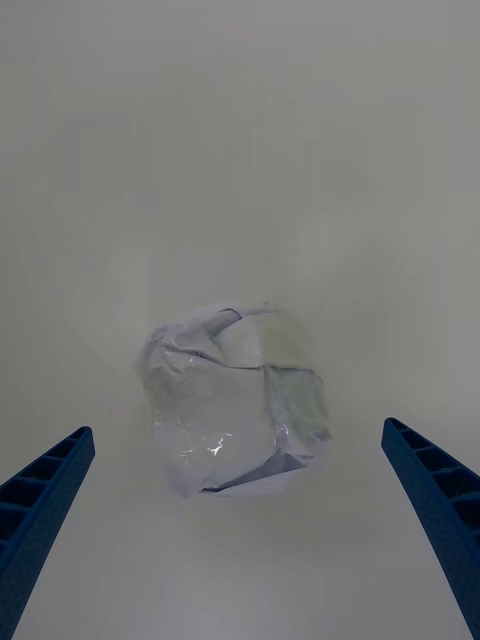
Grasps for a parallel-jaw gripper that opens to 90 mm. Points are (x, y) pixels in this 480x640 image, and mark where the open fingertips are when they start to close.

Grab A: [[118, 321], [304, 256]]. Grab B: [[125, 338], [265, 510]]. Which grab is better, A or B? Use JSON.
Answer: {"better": "B", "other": "slips"}

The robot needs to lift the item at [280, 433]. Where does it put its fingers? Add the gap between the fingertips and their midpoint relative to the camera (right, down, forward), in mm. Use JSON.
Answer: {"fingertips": [[131, 417], [344, 379]], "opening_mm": 86, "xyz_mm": [1, 30, 155]}

